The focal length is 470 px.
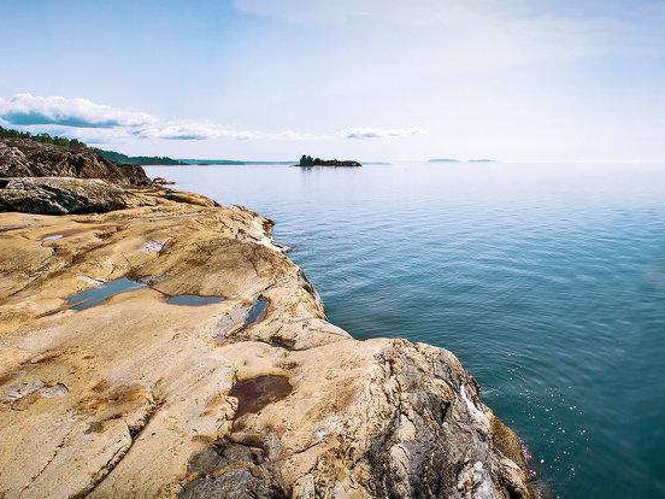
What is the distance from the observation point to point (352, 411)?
4467 mm

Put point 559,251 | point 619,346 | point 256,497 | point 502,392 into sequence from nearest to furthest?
1. point 256,497
2. point 502,392
3. point 619,346
4. point 559,251

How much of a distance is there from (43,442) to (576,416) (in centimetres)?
766

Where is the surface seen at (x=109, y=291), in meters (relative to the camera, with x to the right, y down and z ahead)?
(-4.20, 0.77, 8.01)

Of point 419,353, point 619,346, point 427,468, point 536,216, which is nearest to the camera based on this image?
point 427,468

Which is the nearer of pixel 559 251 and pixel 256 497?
pixel 256 497

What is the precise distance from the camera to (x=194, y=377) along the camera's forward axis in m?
4.84

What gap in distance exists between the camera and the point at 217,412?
4259 mm

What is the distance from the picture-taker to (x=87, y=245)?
1062 cm

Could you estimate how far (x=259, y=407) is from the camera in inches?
174

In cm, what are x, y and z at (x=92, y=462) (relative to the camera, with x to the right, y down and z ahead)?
(-192, 168, 339)

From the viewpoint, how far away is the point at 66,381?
175 inches

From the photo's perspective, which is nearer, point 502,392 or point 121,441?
point 121,441

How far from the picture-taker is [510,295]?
47.3 ft

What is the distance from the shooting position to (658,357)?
10550 millimetres

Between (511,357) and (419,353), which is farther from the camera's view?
(511,357)

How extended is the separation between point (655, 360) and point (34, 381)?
35.8ft

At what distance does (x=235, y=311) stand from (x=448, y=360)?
10.2 ft

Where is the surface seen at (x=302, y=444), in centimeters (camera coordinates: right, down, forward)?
(-31, 164, 398)

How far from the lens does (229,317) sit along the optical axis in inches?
271

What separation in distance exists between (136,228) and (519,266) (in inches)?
523

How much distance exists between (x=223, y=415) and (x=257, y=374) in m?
0.89

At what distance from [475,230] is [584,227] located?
18.7 feet
